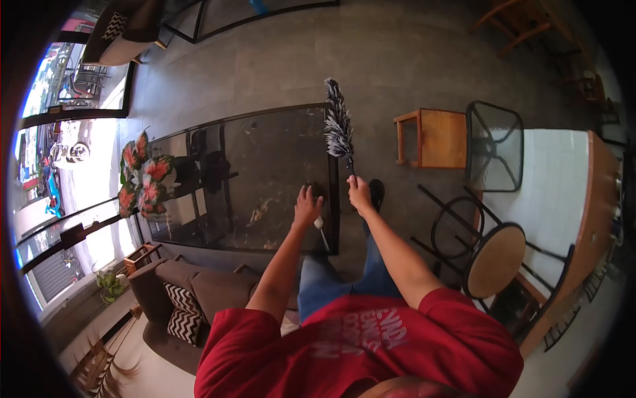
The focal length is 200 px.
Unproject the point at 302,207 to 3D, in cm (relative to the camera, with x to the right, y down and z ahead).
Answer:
(-7.9, 3.4, 68.6)

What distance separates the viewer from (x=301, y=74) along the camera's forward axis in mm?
1174

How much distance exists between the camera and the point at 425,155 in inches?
31.94

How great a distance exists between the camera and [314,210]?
68.4 centimetres

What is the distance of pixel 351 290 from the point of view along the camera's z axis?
1.980 ft

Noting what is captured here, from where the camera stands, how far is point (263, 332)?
271 mm

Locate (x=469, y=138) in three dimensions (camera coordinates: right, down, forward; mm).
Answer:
(651, -269, 728)

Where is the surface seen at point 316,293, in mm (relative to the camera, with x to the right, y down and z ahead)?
(-30, 320, 630)

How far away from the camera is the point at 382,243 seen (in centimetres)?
50.5

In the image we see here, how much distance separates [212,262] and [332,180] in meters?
1.37

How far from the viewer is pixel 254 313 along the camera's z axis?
1.010ft

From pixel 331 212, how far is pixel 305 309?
0.41m

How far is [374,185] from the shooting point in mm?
1235

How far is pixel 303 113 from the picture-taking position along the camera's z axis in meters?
0.75
